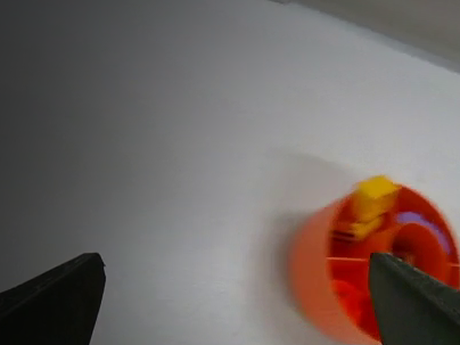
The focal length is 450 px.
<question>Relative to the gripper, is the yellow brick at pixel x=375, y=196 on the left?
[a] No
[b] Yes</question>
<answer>[a]</answer>
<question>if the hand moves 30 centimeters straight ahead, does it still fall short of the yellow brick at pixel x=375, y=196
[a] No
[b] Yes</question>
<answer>[a]</answer>
